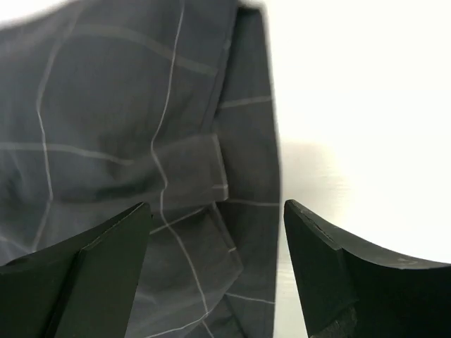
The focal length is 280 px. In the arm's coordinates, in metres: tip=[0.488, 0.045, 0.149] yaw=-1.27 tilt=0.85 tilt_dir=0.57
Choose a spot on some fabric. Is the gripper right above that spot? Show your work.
Fabric: pixel (135, 101)
Where the gripper would land: (258, 182)
Gap right in the image ≈ -0.079 m
Gap up in the image ≈ 0.067 m
Image right, in the arm's axes = (cos(yaw), sin(yaw)) = (cos(-1.27), sin(-1.27)) = (0.296, -0.955)
Image up, in the arm's axes = (-sin(yaw), cos(yaw)) = (0.955, 0.296)
Move = gap right × image right + gap up × image up = -0.079 × (0.296, -0.955) + 0.067 × (0.955, 0.296) = (0.041, 0.095) m
Goal = tip + move = (0.488, 0.045) + (0.041, 0.095) = (0.529, 0.140) m
Distance to move = √(0.041² + 0.095²) = 0.103 m
Lined up (within 0.02 m)? 0.103 ≥ 0.02, so no
